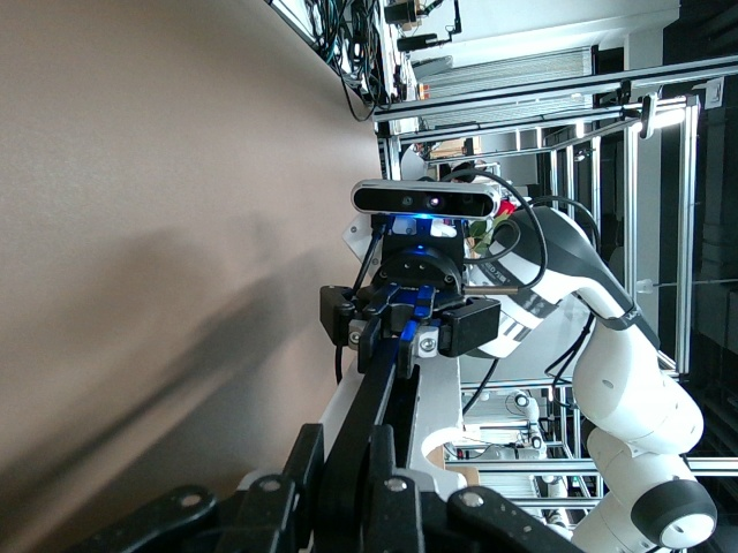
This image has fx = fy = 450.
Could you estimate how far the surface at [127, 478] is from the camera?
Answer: 268mm.
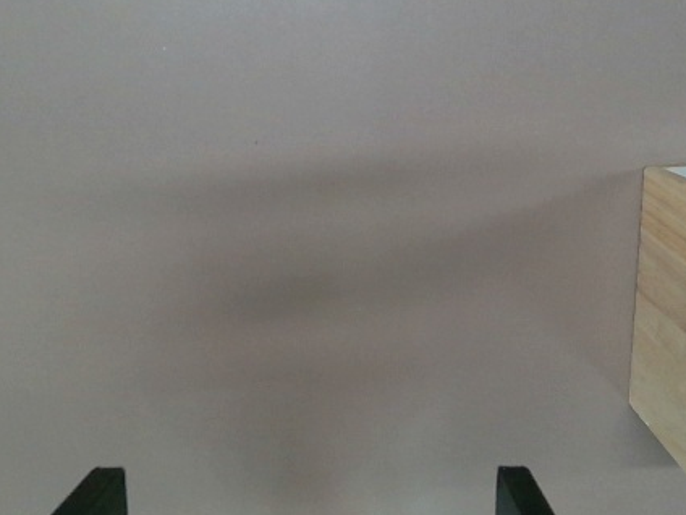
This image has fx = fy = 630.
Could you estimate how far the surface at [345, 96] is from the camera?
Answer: 542mm.
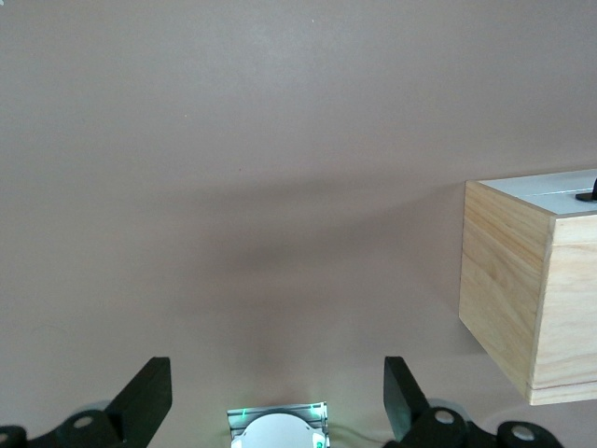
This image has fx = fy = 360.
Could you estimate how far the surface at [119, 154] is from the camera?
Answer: 535mm.
